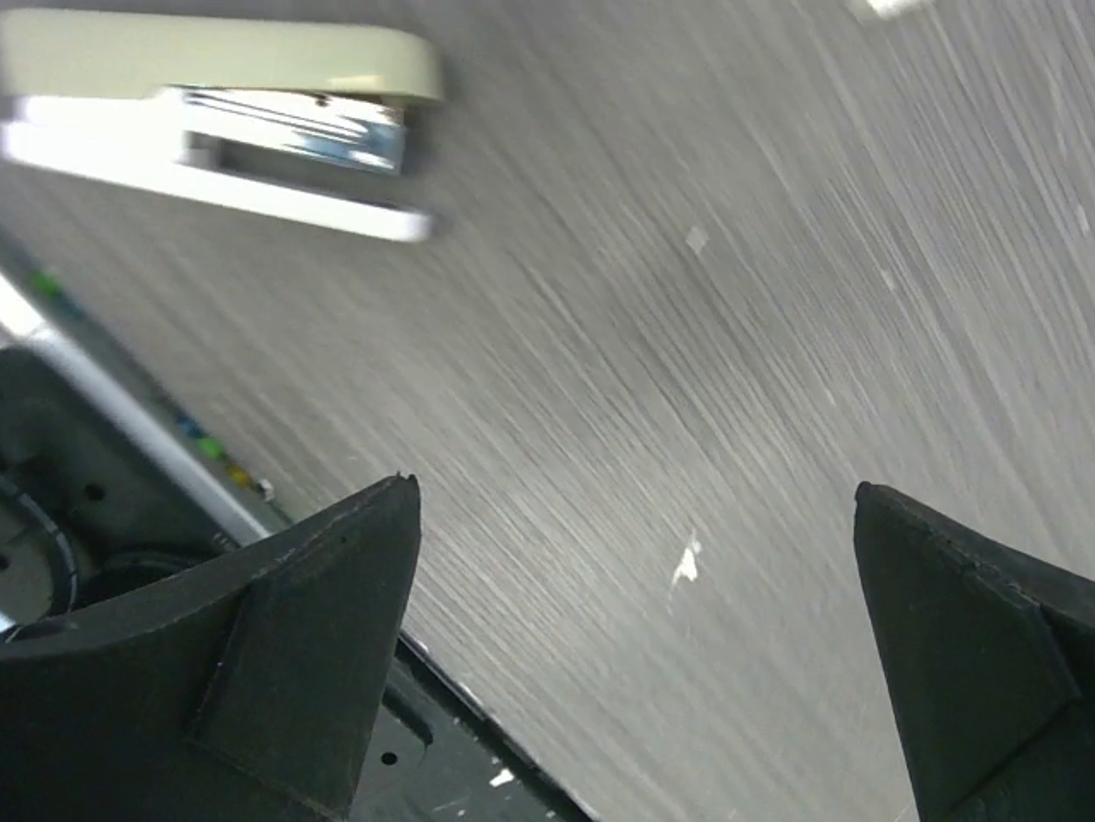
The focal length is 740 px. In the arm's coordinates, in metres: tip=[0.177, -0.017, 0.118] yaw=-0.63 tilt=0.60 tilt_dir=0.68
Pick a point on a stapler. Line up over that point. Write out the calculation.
Stapler: pixel (146, 89)
Spot straight below the gripper: (582, 375)
Gap right in the picture ≈ -0.110 m
Gap up in the picture ≈ 0.085 m
Picture right, in the arm's axes = (cos(yaw), sin(yaw)) = (cos(-0.63), sin(-0.63)) = (0.808, -0.589)
Picture up, in the arm's axes = (-sin(yaw), cos(yaw)) = (0.589, 0.808)
Move = gap right × picture right + gap up × picture up = -0.110 × (0.808, -0.589) + 0.085 × (0.589, 0.808) = (-0.039, 0.133) m
Target = tip + move = (0.177, -0.017) + (-0.039, 0.133) = (0.138, 0.116) m
Distance to move = √((-0.039)² + 0.133²) = 0.139 m
Lined up to begin with (within 0.02 m)? 0.139 ≥ 0.02, so no
